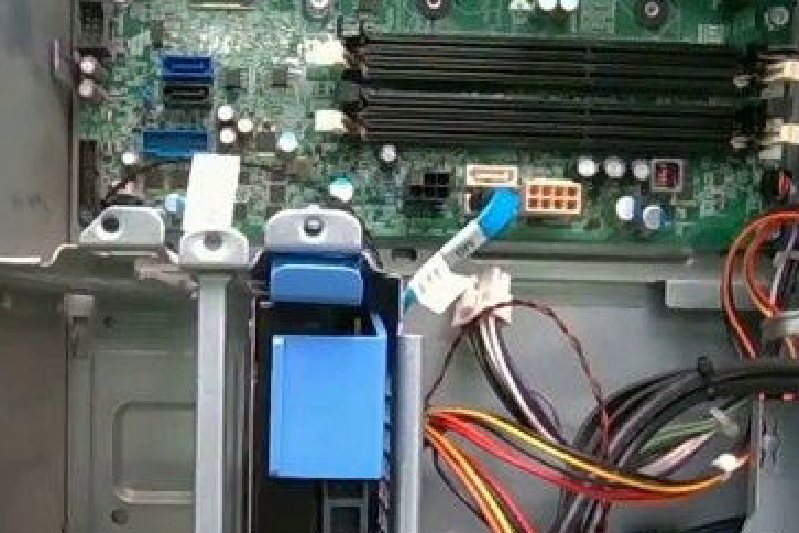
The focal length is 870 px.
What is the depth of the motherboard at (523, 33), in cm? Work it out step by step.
Actual size ~ 23.9 cm
Endpoints: (78, 20), (787, 41)
Apparent size = sqrt((787 - 78)**2 + (41 - 20)**2) = 709 px
Distance = focal length * actual size / apparent size = 870 * 23.9 / 709 = 29.3 cm
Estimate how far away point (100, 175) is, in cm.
29.1
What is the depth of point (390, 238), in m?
0.297
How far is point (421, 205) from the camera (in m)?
0.293
